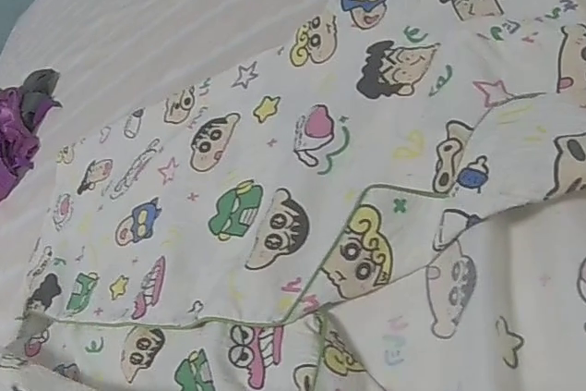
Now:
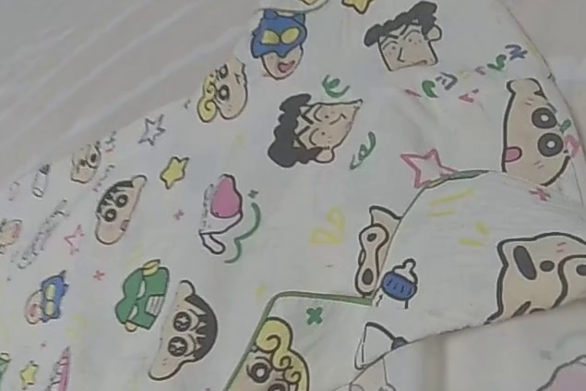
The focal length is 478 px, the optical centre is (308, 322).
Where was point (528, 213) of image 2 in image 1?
[578, 119]
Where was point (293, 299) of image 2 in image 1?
[383, 190]
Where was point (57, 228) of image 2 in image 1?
[150, 163]
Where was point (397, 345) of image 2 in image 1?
[471, 223]
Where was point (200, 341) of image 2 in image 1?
[294, 238]
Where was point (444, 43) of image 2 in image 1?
[508, 0]
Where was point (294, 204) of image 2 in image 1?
[380, 127]
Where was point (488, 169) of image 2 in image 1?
[545, 92]
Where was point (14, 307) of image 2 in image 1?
[104, 232]
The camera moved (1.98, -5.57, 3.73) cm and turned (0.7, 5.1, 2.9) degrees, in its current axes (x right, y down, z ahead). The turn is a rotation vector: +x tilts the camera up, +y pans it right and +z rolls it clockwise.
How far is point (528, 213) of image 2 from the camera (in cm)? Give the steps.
In image 1: (578, 119)
Lens distortion: too large to triangulate
Depth ≈ 16.7 cm
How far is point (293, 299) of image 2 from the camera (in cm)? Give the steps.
In image 1: (383, 190)
Lens distortion: small
With the camera's turn undone = (383, 190) rotated by (-0.7, -5.1, -2.9) degrees = (333, 195)
Shift in y = 195 − 299 = -104 px
Pixels from centre = 195 − 322 = -127 px
Depth = (focal length × move down − pixels from centre × move ahead) ÷ shift = (478 × (-5.57) − (-127) × 3.73) ÷ (-104) = (-2662.46 − (-473.71)) ÷ (-104) = -2188.75 ÷ (-104) = 21.0 cm
